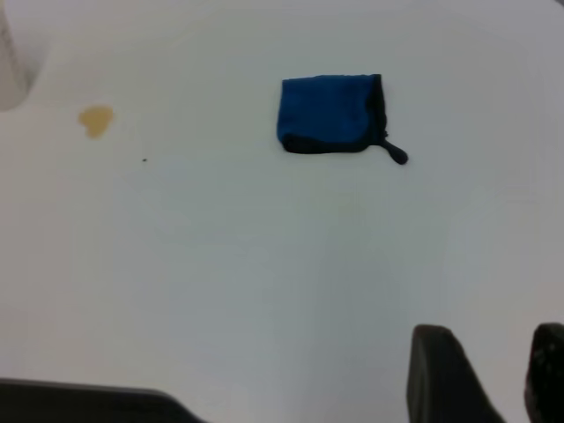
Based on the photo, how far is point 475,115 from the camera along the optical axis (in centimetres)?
63.7

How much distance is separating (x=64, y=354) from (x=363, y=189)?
0.333 meters

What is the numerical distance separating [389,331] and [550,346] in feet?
1.261

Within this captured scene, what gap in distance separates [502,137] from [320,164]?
214mm

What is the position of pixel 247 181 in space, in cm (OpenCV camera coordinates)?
(-3.3, -3.7, 58.0)

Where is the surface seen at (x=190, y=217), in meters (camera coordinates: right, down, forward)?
(-0.089, 0.001, 0.554)

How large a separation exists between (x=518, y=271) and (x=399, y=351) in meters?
0.149

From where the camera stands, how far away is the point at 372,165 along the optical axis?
595mm

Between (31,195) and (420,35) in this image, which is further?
(420,35)

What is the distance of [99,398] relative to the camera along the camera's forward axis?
0.454m

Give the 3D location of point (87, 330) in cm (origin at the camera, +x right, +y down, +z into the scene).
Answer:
(-17.1, 10.3, 48.8)

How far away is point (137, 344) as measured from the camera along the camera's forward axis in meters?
0.481

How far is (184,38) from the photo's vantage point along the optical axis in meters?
0.704

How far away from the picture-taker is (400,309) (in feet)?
1.647

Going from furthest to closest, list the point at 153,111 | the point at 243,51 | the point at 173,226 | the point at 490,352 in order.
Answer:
the point at 243,51, the point at 153,111, the point at 173,226, the point at 490,352

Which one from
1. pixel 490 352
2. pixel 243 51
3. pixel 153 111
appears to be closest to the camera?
pixel 490 352

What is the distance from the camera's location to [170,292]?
508mm

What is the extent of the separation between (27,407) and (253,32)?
0.512 metres

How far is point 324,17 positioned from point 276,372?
48.8 centimetres

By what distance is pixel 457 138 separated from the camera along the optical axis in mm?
616

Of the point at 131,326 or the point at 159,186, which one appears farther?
the point at 159,186

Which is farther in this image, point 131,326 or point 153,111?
point 153,111

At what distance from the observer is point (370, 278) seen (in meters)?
0.519
